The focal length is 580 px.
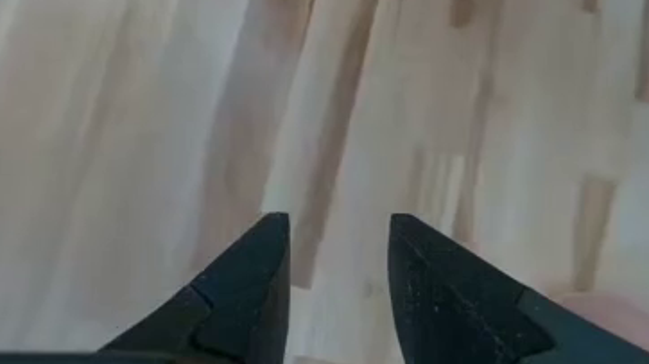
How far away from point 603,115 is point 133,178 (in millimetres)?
350

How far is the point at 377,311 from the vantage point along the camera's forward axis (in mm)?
385

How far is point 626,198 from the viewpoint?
451 mm

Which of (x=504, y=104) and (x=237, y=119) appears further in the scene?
(x=504, y=104)

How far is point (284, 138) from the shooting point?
0.38 metres

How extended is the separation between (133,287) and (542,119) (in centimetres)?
31.1

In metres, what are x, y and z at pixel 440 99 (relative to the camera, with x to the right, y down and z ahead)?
(0.082, -0.059, 0.415)

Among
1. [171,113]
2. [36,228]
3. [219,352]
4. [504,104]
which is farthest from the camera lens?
[504,104]

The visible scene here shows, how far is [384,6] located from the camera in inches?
16.17

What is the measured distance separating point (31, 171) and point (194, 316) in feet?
1.02

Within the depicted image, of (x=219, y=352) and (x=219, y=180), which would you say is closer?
(x=219, y=352)

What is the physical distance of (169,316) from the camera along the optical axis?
0.217 feet

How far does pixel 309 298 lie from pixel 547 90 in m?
0.24

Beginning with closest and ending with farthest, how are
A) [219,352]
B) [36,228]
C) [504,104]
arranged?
[219,352] → [36,228] → [504,104]

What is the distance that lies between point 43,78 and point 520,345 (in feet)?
1.13

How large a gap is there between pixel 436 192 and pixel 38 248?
0.839 ft

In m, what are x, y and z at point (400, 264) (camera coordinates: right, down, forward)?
(0.013, 0.014, 0.100)

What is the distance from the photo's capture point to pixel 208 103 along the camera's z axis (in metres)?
0.37

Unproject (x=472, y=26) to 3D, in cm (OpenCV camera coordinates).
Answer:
(10.9, -11.6, 43.0)

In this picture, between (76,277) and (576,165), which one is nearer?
(76,277)

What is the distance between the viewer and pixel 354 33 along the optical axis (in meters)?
0.40

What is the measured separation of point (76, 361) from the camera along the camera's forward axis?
3.5 centimetres

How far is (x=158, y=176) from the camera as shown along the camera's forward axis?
1.159 ft
